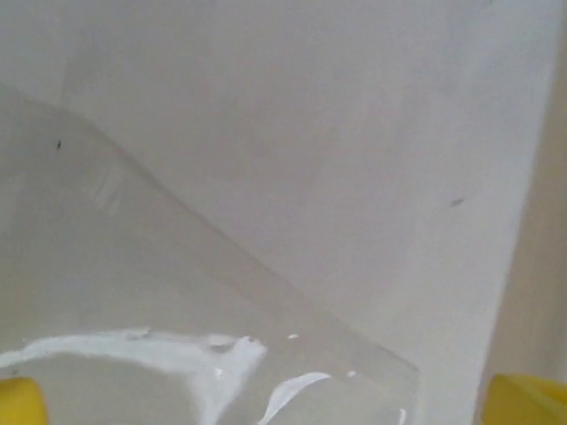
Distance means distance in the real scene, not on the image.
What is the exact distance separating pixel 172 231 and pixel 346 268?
0.052 m

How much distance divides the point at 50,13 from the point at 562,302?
194 mm

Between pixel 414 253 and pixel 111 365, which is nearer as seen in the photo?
pixel 111 365

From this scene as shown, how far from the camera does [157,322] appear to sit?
0.119 m

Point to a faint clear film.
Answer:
(229, 406)

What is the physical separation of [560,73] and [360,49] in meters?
0.077

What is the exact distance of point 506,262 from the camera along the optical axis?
17.1 centimetres

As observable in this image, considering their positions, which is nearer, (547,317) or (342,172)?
(342,172)

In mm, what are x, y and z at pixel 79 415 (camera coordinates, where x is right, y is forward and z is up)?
(-49, 115, -49)

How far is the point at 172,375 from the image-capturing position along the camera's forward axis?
0.124 m

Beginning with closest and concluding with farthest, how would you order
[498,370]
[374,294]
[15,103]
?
[15,103], [374,294], [498,370]

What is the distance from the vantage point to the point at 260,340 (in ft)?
0.437

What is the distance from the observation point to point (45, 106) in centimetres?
9.7

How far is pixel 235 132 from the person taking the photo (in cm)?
11.7

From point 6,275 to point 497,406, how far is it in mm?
100

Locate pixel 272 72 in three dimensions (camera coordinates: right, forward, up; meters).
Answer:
(-0.003, 0.118, 0.033)

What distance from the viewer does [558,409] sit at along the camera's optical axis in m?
0.076

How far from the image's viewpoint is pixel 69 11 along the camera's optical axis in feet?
0.313
